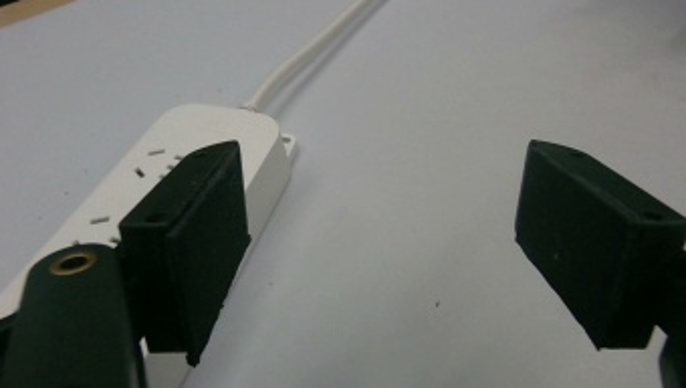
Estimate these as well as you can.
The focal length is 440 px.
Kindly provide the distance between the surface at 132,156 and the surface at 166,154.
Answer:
17 millimetres
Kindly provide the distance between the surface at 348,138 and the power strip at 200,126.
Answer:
83 millimetres
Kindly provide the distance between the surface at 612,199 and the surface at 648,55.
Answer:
286 millimetres
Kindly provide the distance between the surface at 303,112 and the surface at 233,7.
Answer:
167 millimetres
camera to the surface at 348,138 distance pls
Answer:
257 millimetres
